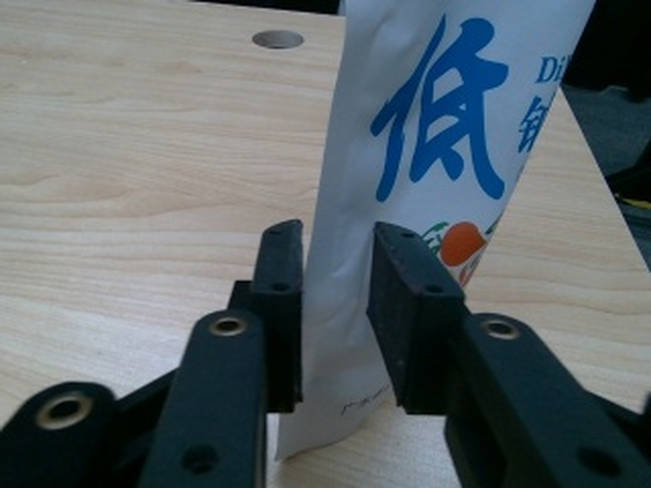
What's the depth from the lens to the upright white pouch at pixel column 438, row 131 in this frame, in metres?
0.115 m or so.
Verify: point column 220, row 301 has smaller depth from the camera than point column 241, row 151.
yes
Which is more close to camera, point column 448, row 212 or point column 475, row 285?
Going with point column 448, row 212.
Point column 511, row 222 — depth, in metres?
0.245 m.
